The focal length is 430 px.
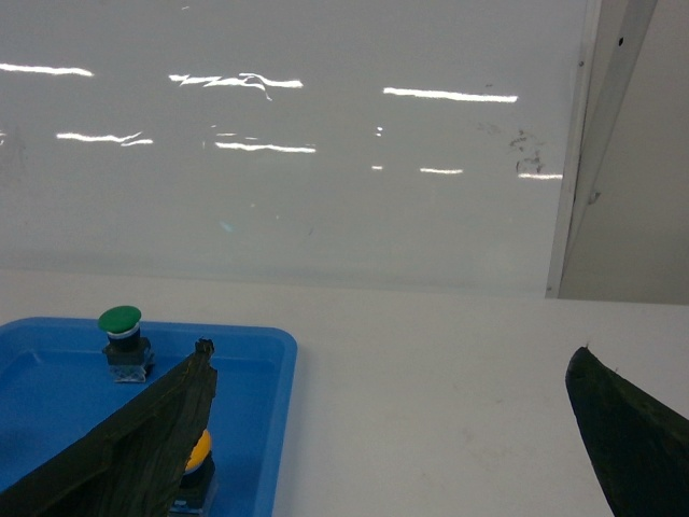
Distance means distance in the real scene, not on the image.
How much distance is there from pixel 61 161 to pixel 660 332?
0.842 m

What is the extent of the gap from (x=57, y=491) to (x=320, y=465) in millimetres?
343

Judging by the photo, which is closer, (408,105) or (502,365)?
(502,365)

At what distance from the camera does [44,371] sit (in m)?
0.443

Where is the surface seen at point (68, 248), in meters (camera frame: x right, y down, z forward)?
(-0.413, -0.032, 0.633)

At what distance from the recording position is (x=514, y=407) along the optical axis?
0.445 m

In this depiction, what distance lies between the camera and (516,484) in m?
0.373

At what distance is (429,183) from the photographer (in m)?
0.612

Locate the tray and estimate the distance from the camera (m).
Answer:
(282, 354), 0.460 m

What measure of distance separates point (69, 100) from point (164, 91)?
0.129 m

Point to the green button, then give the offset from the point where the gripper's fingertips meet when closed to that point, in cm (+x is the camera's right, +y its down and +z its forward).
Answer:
(121, 322), offset (-22.2, 2.6, 30.0)

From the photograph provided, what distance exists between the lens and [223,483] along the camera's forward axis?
1.150 feet

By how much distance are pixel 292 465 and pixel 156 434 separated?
32.8 cm

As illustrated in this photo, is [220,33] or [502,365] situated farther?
[220,33]

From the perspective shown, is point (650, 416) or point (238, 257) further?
point (238, 257)

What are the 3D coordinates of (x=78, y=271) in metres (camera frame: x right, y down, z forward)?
(-0.403, 0.003, 0.640)

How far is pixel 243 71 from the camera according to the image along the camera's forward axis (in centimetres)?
58.0

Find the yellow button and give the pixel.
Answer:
[198,453]

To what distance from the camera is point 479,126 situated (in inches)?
23.62

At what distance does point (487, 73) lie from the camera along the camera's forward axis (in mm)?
586
